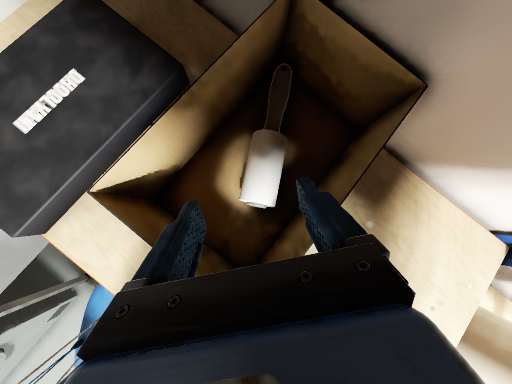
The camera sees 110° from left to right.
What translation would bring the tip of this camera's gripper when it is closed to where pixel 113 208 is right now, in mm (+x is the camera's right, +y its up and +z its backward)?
(-125, -5, -13)

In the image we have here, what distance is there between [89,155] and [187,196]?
0.446ft

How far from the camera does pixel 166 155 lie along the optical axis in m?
0.224

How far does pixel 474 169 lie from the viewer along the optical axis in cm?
25.2

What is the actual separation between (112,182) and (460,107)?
0.384 metres

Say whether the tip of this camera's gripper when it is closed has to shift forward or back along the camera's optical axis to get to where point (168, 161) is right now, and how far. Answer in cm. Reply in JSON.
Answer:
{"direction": "forward", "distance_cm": 8.5}

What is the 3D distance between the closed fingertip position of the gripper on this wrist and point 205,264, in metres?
0.103

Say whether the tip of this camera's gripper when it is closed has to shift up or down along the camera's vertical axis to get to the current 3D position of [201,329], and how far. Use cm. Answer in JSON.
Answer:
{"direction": "down", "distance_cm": 2.8}

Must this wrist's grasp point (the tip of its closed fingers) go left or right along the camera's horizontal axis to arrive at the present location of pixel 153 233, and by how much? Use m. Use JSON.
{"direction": "left", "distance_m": 0.096}

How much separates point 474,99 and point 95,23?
19.54 inches

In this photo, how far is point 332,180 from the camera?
25.0 centimetres

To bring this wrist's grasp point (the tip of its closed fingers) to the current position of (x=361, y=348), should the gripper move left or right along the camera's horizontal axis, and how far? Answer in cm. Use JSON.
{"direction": "right", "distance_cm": 2.8}

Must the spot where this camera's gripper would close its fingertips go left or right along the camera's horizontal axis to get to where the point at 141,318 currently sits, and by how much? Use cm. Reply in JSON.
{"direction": "left", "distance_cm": 3.0}

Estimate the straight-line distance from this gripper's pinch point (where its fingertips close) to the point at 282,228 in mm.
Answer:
145

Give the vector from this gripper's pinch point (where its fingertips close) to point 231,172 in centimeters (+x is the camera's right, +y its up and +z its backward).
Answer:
(-3.3, 4.1, -13.4)

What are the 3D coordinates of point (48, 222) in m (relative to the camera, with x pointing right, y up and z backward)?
(-0.290, -0.043, -0.254)

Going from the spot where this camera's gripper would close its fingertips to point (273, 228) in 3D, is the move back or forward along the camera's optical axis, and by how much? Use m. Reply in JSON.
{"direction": "forward", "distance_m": 0.128}

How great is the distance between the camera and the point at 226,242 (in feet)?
0.899

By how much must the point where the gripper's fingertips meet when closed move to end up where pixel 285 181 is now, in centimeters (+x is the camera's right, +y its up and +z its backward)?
(5.3, 2.7, -13.8)

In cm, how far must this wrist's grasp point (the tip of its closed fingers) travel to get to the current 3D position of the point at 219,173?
14.7
